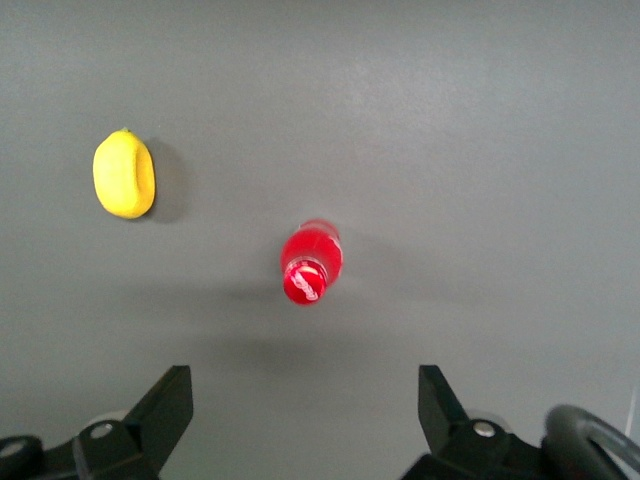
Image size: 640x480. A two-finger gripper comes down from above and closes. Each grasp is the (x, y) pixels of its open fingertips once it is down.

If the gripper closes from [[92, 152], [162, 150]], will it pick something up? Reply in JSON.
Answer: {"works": true}

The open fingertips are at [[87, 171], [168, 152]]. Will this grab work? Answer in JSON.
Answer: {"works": true}

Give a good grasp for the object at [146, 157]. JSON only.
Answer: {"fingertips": [[86, 169], [171, 179]]}

